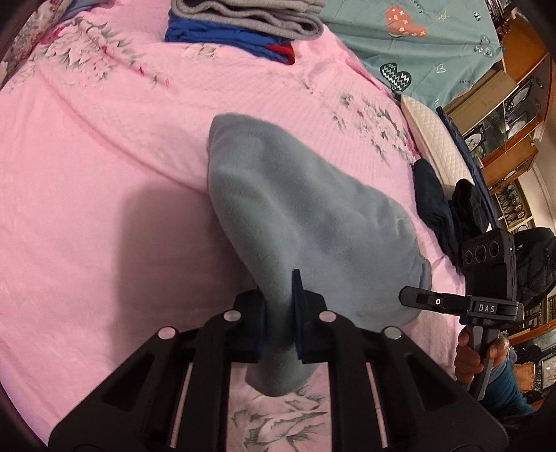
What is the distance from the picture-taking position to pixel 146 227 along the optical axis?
120 millimetres

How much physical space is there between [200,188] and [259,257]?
0.08m

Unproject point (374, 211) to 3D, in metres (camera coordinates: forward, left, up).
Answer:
(0.168, -0.082, 0.008)

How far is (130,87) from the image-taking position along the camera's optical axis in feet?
0.49

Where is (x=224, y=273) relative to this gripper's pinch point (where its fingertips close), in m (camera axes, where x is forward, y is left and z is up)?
(0.005, 0.035, 0.000)

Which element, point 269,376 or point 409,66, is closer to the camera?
point 269,376

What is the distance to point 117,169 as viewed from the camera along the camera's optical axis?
0.12 metres

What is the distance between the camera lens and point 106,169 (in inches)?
4.67

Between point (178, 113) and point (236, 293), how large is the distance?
0.552 ft

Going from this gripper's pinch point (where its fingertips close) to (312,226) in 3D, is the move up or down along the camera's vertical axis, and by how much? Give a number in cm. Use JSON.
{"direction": "up", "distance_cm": 3.1}

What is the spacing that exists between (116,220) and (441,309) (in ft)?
0.92

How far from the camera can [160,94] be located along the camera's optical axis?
6.54 inches

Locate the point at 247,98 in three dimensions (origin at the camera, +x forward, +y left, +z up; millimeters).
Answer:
(223, 35, 144)

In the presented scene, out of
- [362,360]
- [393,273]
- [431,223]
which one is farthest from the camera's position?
[431,223]

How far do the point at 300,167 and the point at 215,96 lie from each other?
14.7cm

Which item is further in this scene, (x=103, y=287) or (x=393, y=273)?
(x=393, y=273)

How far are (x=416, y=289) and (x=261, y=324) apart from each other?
169 mm

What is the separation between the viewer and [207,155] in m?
0.17

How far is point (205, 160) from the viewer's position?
0.16 m

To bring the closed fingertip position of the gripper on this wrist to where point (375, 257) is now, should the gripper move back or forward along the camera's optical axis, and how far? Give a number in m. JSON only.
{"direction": "forward", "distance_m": 0.025}

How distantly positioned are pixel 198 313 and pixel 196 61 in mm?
282

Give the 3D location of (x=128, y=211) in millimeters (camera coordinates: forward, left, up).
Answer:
(117, 99, 6)

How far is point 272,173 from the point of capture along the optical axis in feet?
0.43

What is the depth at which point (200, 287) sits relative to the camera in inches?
4.89

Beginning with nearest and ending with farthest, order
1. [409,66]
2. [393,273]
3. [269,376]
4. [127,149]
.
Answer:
1. [269,376]
2. [127,149]
3. [393,273]
4. [409,66]

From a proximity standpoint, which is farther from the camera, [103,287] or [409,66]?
[409,66]

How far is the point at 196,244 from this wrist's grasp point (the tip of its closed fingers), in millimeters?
57
